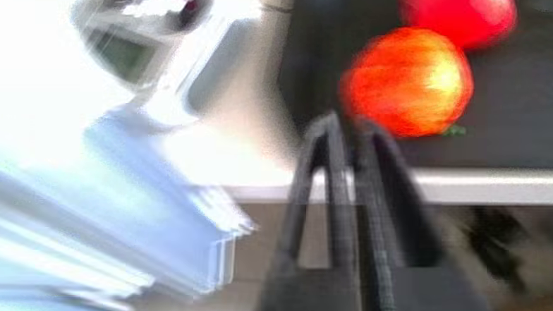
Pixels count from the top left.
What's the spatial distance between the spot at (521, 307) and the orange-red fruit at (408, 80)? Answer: 32.1in.
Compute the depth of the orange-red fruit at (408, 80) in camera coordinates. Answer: 12.3in.
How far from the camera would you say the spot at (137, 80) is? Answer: 16.3in.
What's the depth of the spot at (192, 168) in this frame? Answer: 16.4in.
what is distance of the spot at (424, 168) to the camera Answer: 12.9in.
